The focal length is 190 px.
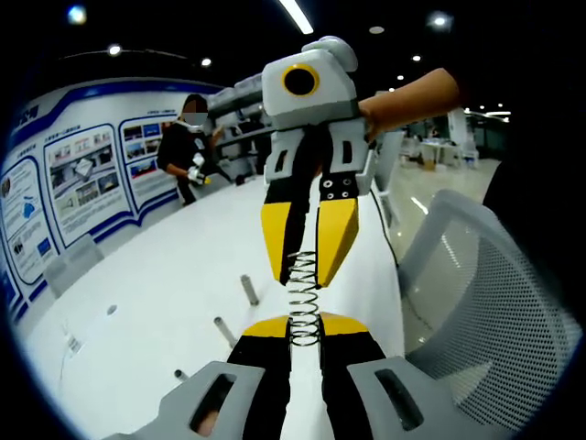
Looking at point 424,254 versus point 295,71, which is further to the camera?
point 424,254

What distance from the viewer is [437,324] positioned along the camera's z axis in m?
0.181

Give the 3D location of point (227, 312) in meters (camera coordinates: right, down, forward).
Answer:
(-0.119, 0.147, 0.287)

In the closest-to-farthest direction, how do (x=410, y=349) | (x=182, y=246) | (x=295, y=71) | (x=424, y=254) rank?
1. (x=295, y=71)
2. (x=410, y=349)
3. (x=424, y=254)
4. (x=182, y=246)

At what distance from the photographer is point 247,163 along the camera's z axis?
239.2 centimetres

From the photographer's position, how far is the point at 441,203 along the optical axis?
9.45 inches

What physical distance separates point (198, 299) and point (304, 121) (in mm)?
353

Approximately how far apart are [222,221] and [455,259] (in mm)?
730

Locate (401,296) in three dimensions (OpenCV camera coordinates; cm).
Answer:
(17.6, 12.3, 28.2)

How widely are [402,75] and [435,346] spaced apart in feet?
19.750

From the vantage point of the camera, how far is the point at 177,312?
289 mm

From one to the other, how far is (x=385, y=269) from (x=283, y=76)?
328mm

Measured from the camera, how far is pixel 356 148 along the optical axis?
12.3cm

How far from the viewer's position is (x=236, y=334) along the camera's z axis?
24.4 cm

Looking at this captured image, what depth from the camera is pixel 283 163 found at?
0.454 feet

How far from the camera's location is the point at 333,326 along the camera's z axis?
0.084 meters

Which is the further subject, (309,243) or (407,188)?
(407,188)

